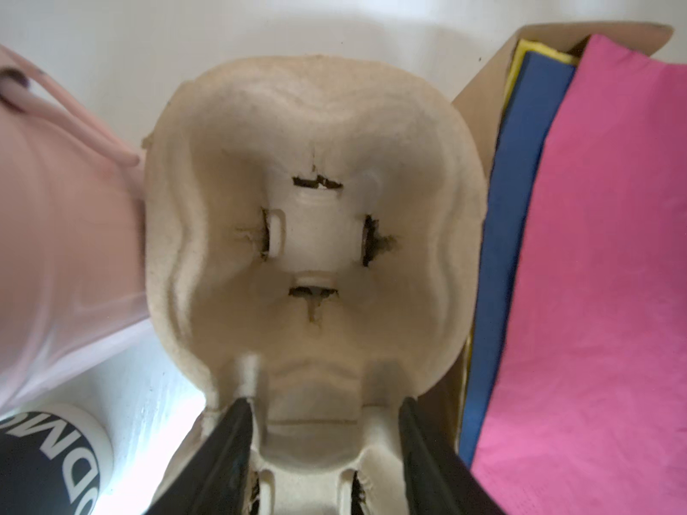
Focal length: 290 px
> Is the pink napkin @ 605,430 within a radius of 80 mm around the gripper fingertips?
No
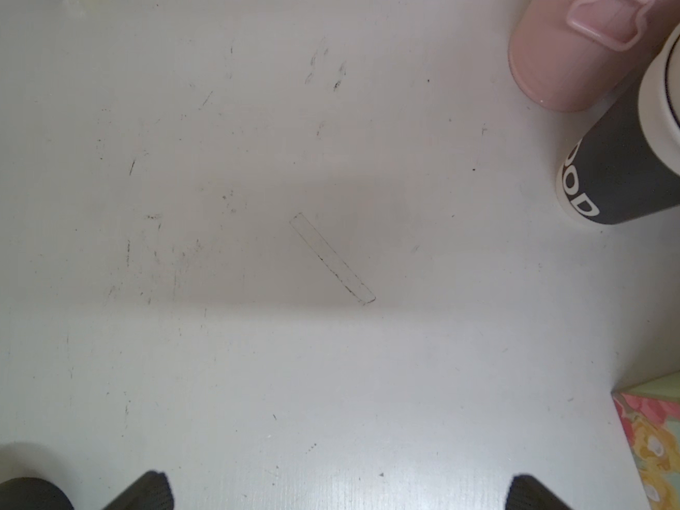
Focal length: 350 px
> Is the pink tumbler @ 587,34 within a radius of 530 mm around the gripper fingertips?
Yes
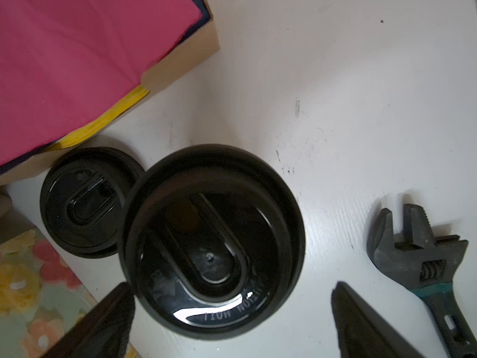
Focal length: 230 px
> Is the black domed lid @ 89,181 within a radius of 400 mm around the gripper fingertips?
Yes
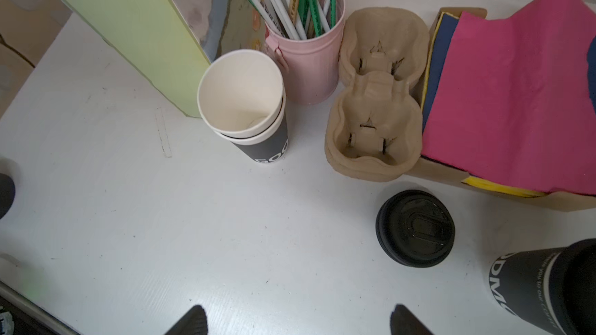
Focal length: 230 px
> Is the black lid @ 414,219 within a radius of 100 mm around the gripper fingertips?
No
